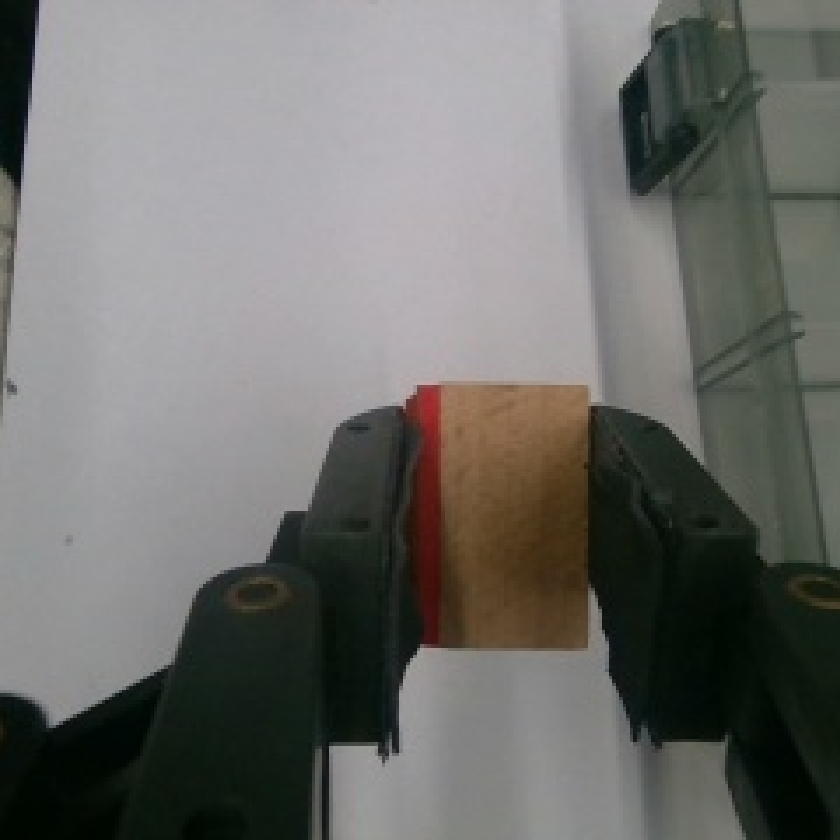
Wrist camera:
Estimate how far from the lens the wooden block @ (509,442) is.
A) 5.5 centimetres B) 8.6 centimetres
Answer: B) 8.6 centimetres
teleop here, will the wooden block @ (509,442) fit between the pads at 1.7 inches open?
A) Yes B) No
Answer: A) Yes
